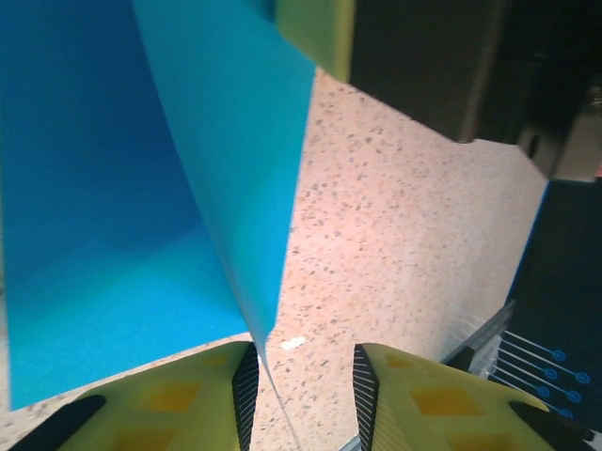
Please tell me the depth of the spot at pixel (x=221, y=372) as seen from the camera. Answer in m.
0.072 m
Is the spot at pixel (x=135, y=281) in excess of 0.087 m from the lens? (yes/no)
Yes
I'm wondering how far the spot at pixel (x=135, y=281) is from the spot at pixel (x=153, y=378). Answer in m.
0.051 m
What's the difference between how far the spot at pixel (x=511, y=354) is and how far the spot at pixel (x=435, y=308) is from the camera? Answer in m.
0.298 m
What's the distance from my viewpoint to the spot at pixel (x=153, y=378)? Answer in m.
0.070 m
Find the distance between the spot at pixel (x=113, y=207) and the camera. Answer in m.
0.102 m
How far is the spot at pixel (x=293, y=367) from me, looking through this camera? Answer in m.
0.194 m
Next, the distance between the spot at pixel (x=511, y=354) and the spot at pixel (x=293, y=367). Answer in m.
0.594 m
